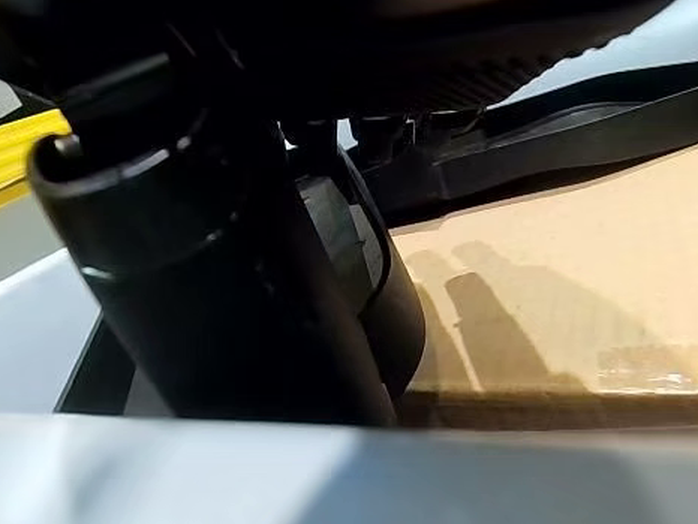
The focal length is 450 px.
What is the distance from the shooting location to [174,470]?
62 millimetres

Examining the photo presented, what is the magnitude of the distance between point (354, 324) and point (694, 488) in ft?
0.159

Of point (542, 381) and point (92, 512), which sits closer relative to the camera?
point (92, 512)

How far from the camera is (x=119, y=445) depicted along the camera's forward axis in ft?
0.225

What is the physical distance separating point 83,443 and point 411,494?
0.055m

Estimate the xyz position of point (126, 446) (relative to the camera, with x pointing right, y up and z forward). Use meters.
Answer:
(-0.035, -0.029, 0.068)

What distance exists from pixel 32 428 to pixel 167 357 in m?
0.037

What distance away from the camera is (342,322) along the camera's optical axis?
2.89 inches

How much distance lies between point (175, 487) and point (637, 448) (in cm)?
5.7

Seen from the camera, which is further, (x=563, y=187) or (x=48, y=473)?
(x=563, y=187)

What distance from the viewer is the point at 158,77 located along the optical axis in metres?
0.054

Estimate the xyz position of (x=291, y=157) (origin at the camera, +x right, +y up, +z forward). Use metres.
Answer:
(-0.016, 0.028, 0.122)

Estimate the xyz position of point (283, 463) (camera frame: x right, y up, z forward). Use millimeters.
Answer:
(-9, -27, 58)

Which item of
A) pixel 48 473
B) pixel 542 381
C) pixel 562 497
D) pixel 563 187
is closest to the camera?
pixel 562 497

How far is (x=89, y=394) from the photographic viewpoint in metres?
0.143

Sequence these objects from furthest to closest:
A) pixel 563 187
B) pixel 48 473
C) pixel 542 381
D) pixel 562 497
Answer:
1. pixel 563 187
2. pixel 542 381
3. pixel 48 473
4. pixel 562 497

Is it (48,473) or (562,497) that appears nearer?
(562,497)

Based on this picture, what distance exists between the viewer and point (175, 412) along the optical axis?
2.76 inches

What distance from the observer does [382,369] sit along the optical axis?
12.2 cm

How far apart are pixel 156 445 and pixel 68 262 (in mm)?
148

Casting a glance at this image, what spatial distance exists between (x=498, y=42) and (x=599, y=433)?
0.332 ft

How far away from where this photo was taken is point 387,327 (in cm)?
12.3

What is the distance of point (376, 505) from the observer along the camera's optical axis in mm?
52
